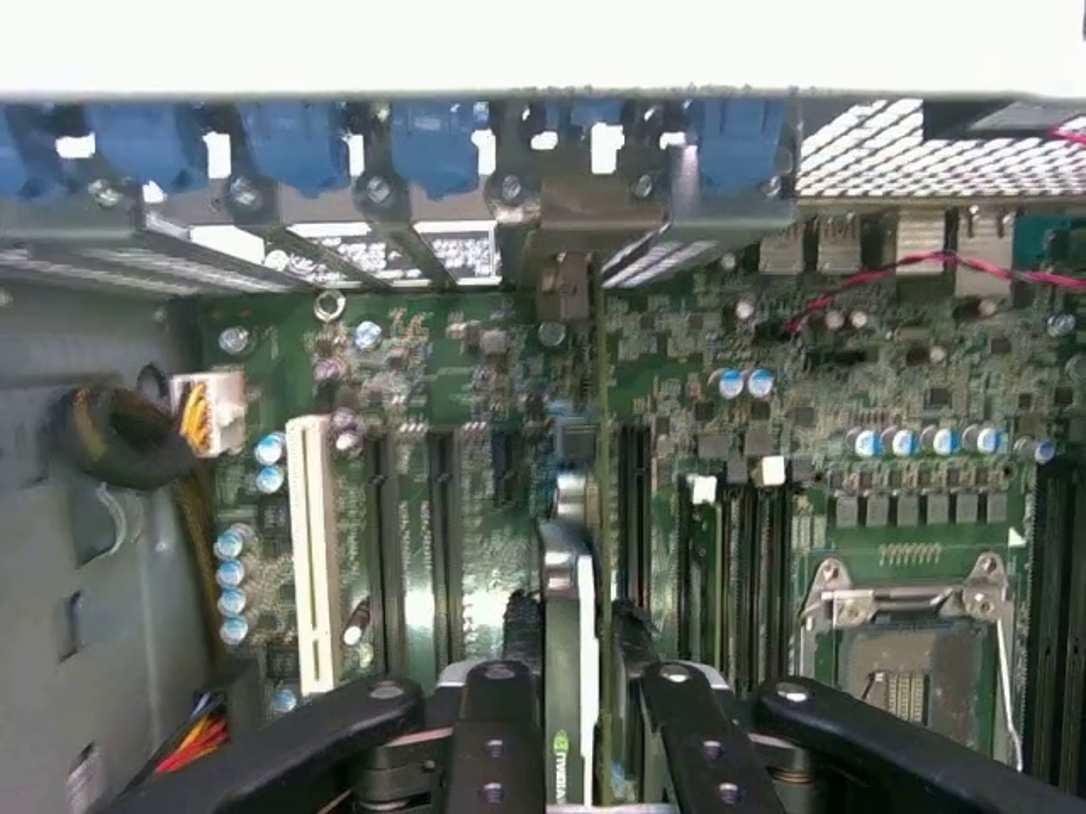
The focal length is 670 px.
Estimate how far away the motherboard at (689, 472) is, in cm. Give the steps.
Actual span ≈ 26.6 cm
Endpoints: (242, 442), (1036, 497)
Span in pixels = sqrt((1036 - 242)^2 + (497 - 442)^2) = 796 px
Depth = focal length * actual span / span in pixels = 670 * 26.6 / 796 = 22.4 cm
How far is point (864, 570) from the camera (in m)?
0.225
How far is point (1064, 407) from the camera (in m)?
0.224
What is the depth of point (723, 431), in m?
0.218
